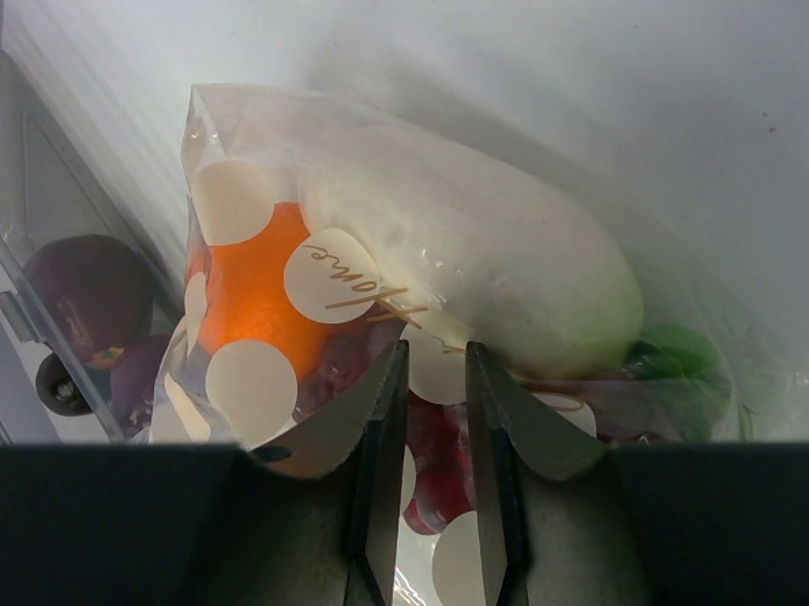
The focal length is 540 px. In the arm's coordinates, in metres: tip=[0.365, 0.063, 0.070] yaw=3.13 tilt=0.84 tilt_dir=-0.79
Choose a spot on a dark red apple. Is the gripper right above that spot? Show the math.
Dark red apple: pixel (92, 284)
Going straight down, the gripper lands at: (435, 353)
Gap right in the picture ≈ -0.291 m
Gap up in the picture ≈ -0.039 m (measured parallel to the ground, though from here the point appears above the landing spot)
Picture right, in the arm's axes = (cos(yaw), sin(yaw)) = (cos(3.13), sin(3.13)) = (-1.000, 0.012)
Picture up, in the arm's axes = (-sin(yaw), cos(yaw)) = (-0.012, -1.000)
Move = gap right · picture right + gap up · picture up = -0.291 · (-1.000, 0.012) + (-0.039) · (-0.012, -1.000) = (0.291, 0.036) m
New position = tip + move = (0.365, 0.063) + (0.291, 0.036) = (0.656, 0.099) m
Distance to move = √(0.291² + 0.036²) = 0.293 m
Lined up (within 0.02 m)? 0.293 ≥ 0.02, so no
